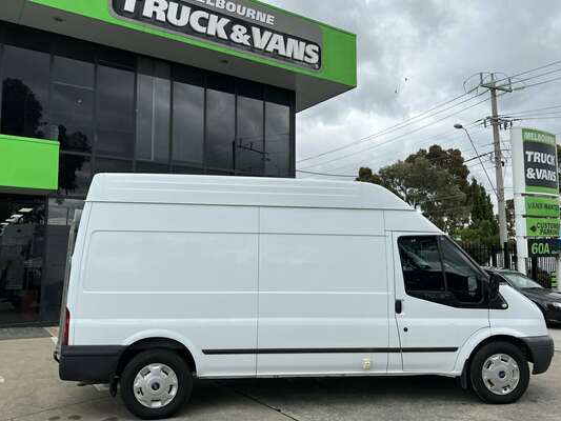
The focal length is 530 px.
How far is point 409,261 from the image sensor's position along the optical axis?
6.12 metres

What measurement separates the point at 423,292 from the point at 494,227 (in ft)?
158

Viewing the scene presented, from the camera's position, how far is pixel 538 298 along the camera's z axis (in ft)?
42.4

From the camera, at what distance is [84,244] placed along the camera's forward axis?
5549 millimetres

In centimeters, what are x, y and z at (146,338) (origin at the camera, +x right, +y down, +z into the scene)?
(-141, 134, 554)

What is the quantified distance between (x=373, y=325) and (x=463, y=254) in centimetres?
139

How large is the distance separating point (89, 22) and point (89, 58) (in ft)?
4.24

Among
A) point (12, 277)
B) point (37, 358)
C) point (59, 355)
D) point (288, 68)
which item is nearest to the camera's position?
point (59, 355)

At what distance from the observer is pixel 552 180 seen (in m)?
17.1

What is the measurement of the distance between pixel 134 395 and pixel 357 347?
2438mm

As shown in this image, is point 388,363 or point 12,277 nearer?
point 388,363

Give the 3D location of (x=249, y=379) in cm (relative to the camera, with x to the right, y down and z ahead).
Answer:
(-42, 231, 719)

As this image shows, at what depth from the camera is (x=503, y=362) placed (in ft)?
19.9

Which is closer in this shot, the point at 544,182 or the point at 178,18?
the point at 178,18

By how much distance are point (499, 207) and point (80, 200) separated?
19.8 m

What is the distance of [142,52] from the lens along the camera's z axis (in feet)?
42.5

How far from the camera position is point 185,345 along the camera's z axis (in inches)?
220

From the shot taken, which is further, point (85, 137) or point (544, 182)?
point (544, 182)

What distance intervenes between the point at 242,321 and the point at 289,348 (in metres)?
0.60

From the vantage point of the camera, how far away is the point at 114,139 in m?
12.6

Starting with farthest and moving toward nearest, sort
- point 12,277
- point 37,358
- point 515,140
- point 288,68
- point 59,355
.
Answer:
point 515,140
point 288,68
point 12,277
point 37,358
point 59,355

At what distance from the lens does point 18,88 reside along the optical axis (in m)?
11.7

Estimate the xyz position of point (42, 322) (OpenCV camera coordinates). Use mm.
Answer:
(-5242, 2470, 11607)
